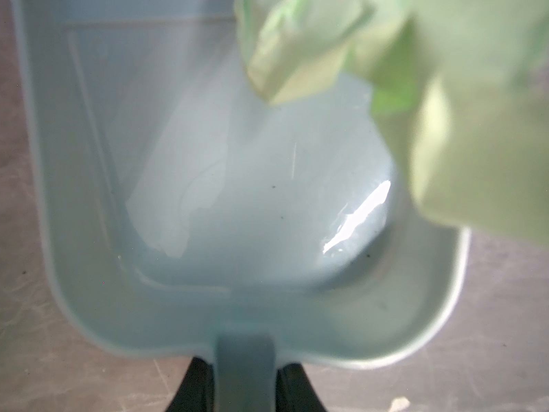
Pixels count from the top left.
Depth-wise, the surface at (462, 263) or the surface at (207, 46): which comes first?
The surface at (207, 46) is nearer.
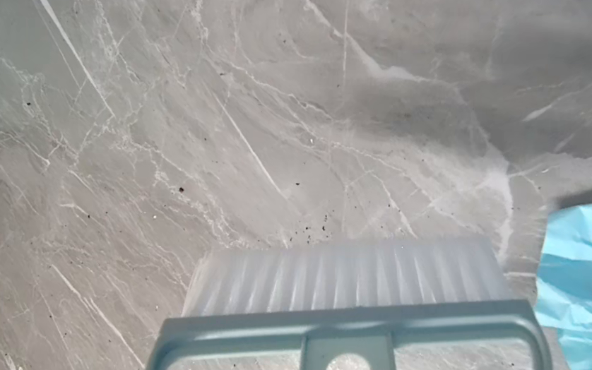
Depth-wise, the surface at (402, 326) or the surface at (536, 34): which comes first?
The surface at (402, 326) is nearer.
